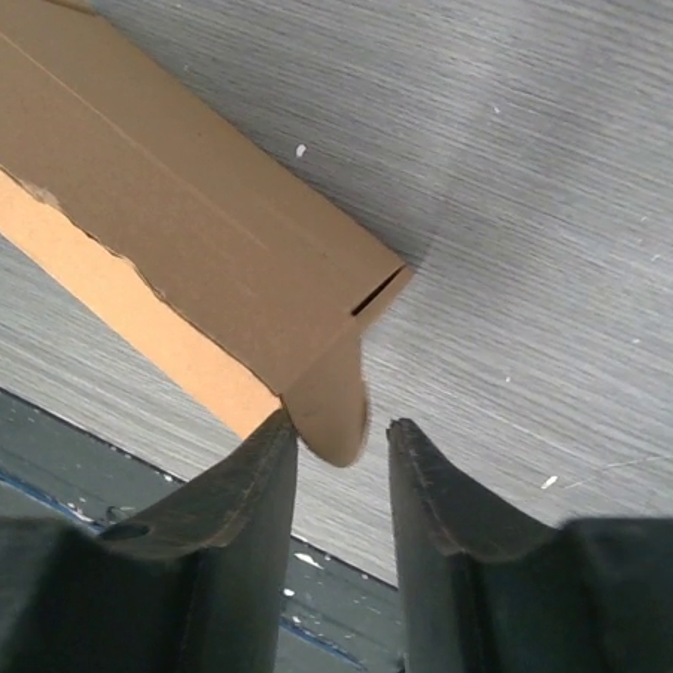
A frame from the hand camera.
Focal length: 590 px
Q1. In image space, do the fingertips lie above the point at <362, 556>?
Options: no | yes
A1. yes

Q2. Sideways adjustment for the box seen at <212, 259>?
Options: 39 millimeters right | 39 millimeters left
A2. 39 millimeters left

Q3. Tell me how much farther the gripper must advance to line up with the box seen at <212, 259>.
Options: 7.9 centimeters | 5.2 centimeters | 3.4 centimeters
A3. 5.2 centimeters

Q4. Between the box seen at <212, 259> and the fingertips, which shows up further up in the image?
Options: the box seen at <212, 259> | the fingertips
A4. the box seen at <212, 259>

